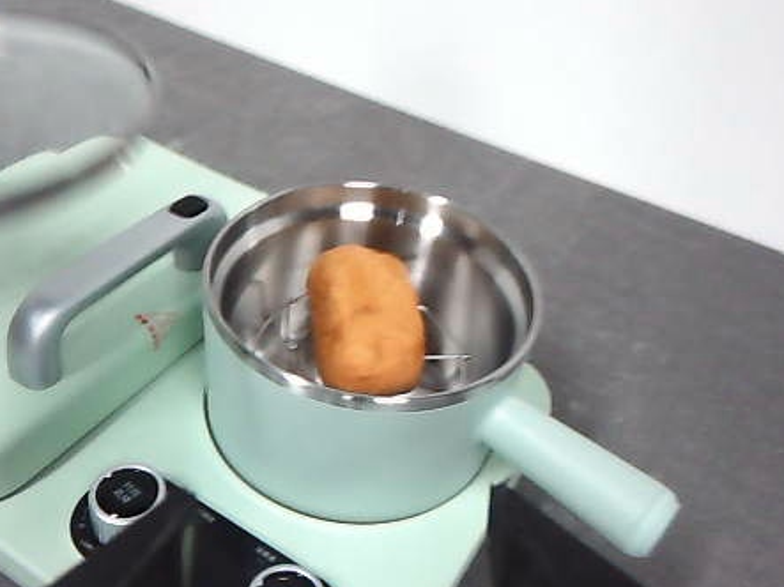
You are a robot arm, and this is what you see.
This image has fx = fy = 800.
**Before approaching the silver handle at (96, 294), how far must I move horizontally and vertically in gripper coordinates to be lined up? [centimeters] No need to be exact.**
11 centimeters to the left, 5 centimeters down

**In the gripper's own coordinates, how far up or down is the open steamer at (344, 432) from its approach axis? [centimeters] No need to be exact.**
9 centimeters down

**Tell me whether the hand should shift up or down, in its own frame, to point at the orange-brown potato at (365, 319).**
down

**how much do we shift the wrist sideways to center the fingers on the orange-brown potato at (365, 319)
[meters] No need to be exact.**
0.01 meters to the right

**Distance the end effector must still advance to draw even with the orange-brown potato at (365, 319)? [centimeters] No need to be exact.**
23 centimeters

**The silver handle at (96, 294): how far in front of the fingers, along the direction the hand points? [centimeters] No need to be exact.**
24 centimeters

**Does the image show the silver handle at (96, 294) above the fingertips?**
yes

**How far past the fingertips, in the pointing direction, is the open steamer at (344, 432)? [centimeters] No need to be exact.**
19 centimeters

